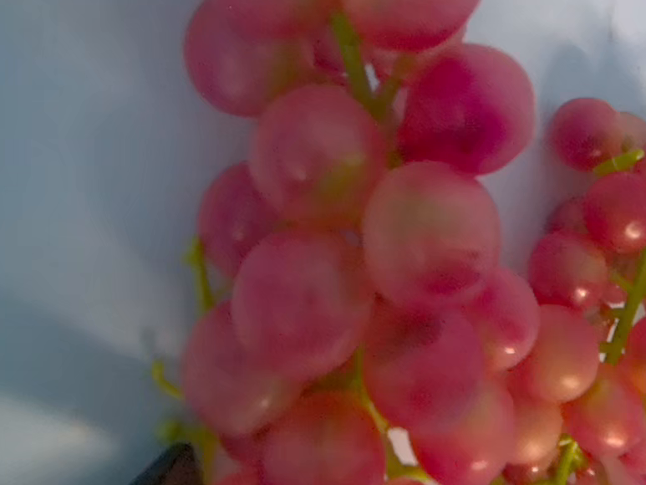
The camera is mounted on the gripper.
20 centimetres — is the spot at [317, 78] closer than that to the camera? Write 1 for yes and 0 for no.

1

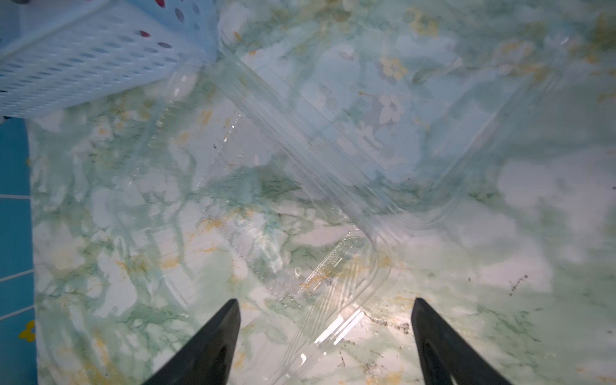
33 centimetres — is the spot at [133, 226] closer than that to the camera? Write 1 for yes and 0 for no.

1

